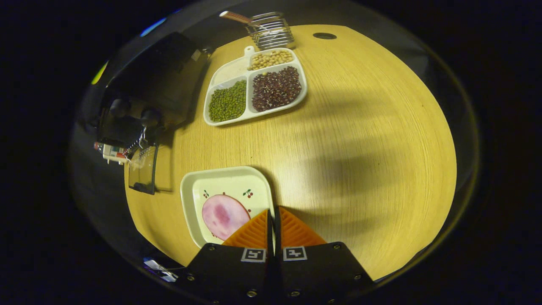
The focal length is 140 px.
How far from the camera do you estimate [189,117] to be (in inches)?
8.83

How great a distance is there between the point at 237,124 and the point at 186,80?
0.550 ft

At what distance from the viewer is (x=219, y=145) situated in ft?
0.605

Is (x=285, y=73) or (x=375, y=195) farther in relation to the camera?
(x=285, y=73)

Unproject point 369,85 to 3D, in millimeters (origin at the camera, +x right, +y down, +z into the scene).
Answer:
(135, -111, 126)

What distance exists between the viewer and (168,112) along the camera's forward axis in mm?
160

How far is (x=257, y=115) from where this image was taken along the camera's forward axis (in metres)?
0.155

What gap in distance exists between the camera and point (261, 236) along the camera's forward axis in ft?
0.291

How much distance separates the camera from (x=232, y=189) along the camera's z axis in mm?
163

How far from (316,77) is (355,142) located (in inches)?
4.54

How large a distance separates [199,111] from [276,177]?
198mm

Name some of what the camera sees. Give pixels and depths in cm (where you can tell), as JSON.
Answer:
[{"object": "wooden table", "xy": [359, 140], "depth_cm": 12.5}, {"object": "food", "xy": [223, 216], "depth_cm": 15.7}, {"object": "square cream plate", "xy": [190, 203], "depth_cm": 17.8}, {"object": "electric oven", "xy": [144, 93]}]

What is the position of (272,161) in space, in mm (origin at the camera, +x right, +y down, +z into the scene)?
(0, 8, 155)

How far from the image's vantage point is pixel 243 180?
160 mm

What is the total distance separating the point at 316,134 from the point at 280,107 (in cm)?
5.3

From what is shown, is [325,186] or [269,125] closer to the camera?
[325,186]

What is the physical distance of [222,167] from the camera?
177 millimetres

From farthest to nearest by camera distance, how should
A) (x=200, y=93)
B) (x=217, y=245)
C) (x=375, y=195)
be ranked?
1. (x=200, y=93)
2. (x=375, y=195)
3. (x=217, y=245)
